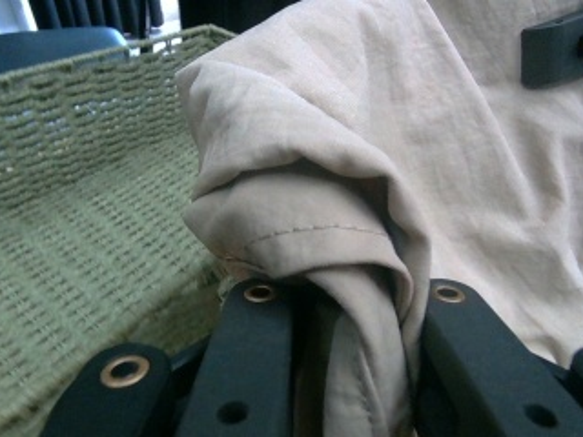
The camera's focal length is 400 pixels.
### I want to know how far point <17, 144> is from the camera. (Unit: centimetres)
approximately 33.3 centimetres

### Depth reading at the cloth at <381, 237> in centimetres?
approximately 7.4 centimetres

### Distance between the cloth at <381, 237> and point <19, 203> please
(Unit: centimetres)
approximately 38.9 centimetres

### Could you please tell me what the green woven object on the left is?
It is a woven basket.

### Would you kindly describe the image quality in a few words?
Slightly soft and grainy

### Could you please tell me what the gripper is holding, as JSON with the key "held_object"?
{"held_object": "beige cloth"}

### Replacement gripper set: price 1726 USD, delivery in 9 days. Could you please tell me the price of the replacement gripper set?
The replacement gripper set costs 1726 USD.

